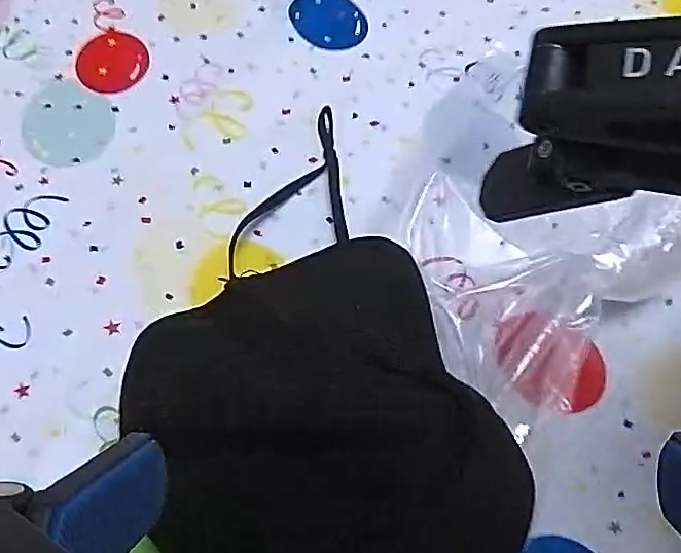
> How far is the spot at pixel (216, 174) from where the picture was taken? Reply in plain English.
311 millimeters, roughly.
> Need depth of the black face mask near (308, 445) from the camera. Reply in plain English.
About 188 millimeters from the camera.
> What is the depth value of the spot at pixel (142, 472)? Reply in plain English.
The depth is 135 millimeters.
> I need to know which of the spot at pixel (321, 104) and the spot at pixel (144, 293) is farther from the camera. Reply in plain English.
the spot at pixel (321, 104)
> I wonder if the spot at pixel (557, 230) is further away from the camera than the spot at pixel (486, 29).
Nope.
> What's the z-distance of the spot at pixel (640, 445) from the camera? Reply in plain English.
The camera is 268 millimeters from the spot at pixel (640, 445).
> Length of the straight line joining the spot at pixel (144, 293) and the black face mask near (308, 445)? Reply in plain English.
About 119 millimeters apart.
> How distant is the spot at pixel (486, 29) from the spot at pixel (640, 445)? Reply in plain English.
approx 220 millimeters
